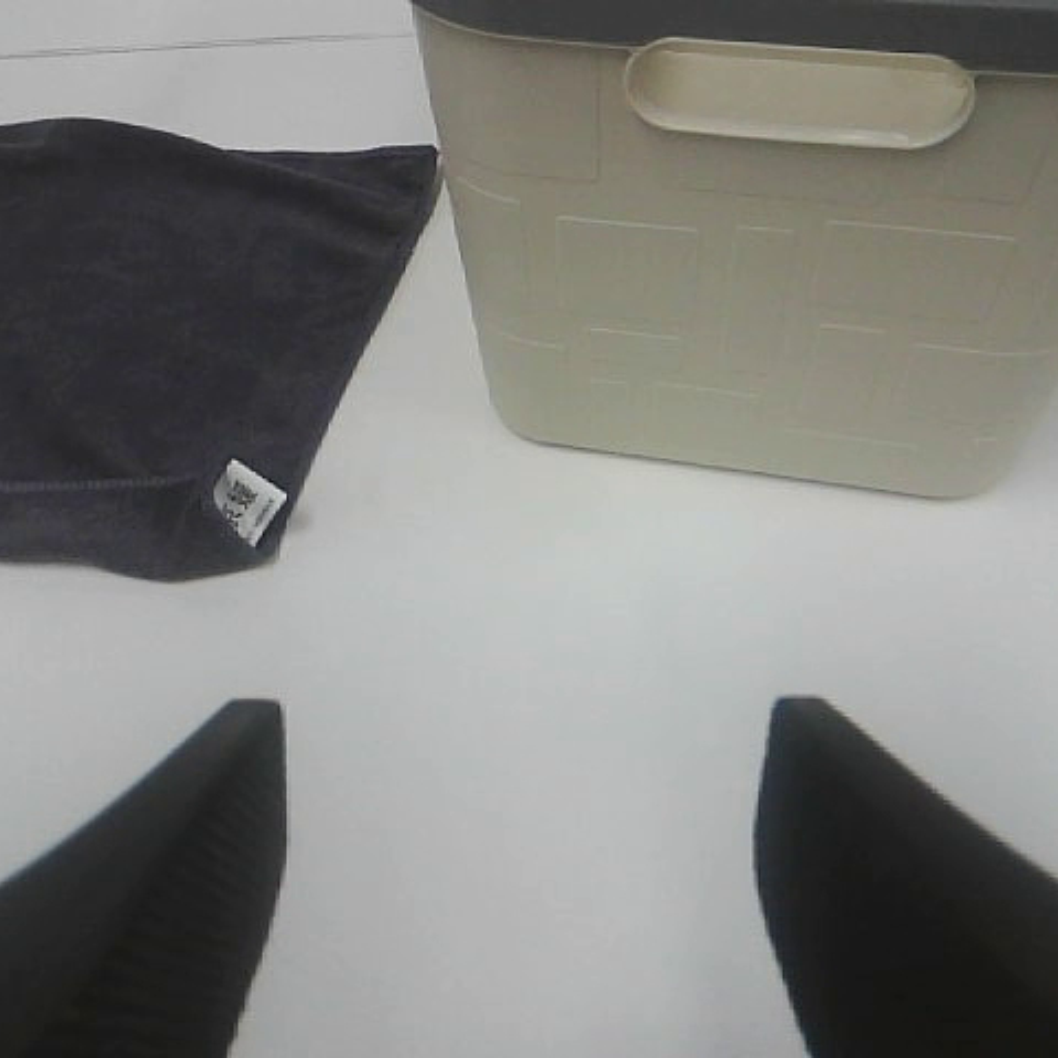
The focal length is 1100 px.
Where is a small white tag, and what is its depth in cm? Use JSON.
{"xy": [247, 501], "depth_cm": 43.2}
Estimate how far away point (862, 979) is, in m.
0.092
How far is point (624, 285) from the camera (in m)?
0.375
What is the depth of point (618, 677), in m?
0.399
